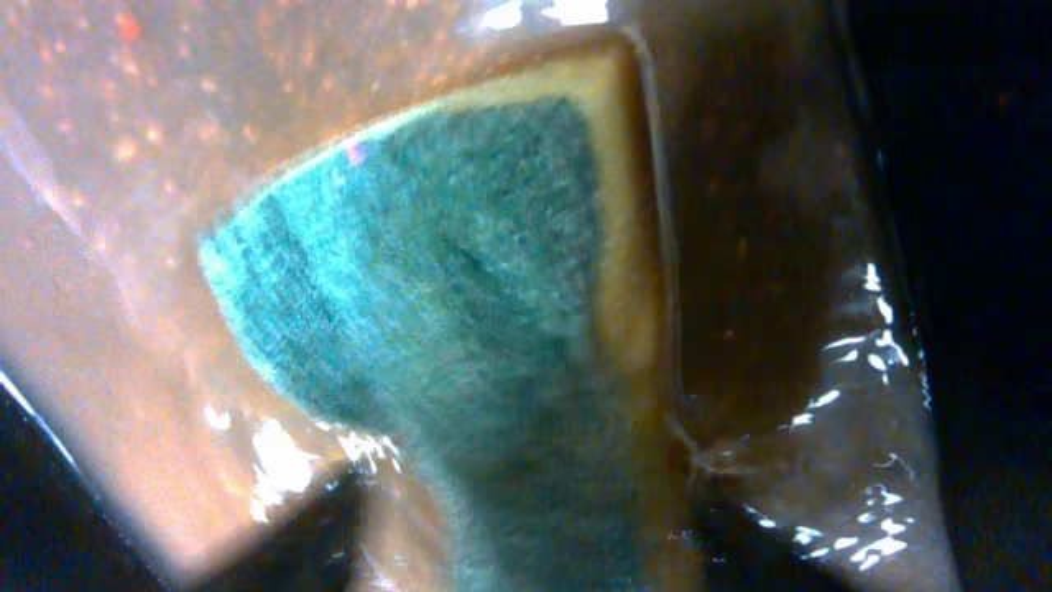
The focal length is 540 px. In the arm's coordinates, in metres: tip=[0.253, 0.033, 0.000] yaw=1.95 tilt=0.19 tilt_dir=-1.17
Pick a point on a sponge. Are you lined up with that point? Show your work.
Sponge: at (436, 278)
Spot straight below the gripper: (525, 469)
Error right in the picture ≈ -0.013 m
Error up in the picture ≈ 0.040 m
Picture right, in the arm's axes = (cos(yaw), sin(yaw)) = (cos(1.95), sin(1.95)) = (-0.370, 0.929)
Picture up, in the arm's axes = (-sin(yaw), cos(yaw)) = (-0.929, -0.370)
Move = error right × picture right + error up × picture up = -0.013 × (-0.370, 0.929) + 0.040 × (-0.929, -0.370) = (-0.032, -0.027) m
Goal = tip + move = (0.253, 0.033) + (-0.032, -0.027) = (0.221, 0.006) m
Distance to move = √((-0.032)² + (-0.027)²) = 0.042 m
Lined up (within 0.02 m)? 0.042 ≥ 0.02, so no
